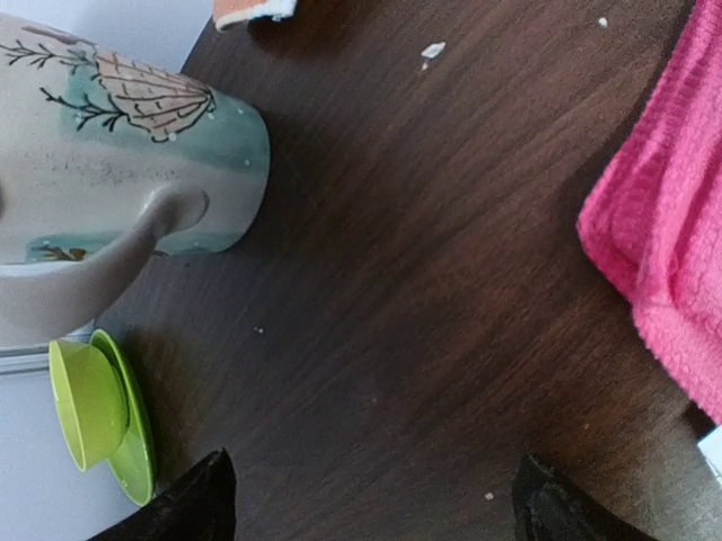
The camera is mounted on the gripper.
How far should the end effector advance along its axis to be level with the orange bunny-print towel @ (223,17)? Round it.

4 inches.

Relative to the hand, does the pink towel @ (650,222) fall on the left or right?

Right.

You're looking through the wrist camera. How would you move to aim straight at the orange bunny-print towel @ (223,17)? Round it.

Left: 3 inches; up: 6 inches.

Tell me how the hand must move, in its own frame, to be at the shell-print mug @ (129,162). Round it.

Left: 3 inches; up: 3 inches; forward: 2 inches.

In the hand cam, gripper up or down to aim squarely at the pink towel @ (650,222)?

Up.

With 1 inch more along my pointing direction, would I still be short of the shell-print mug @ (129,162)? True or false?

True.

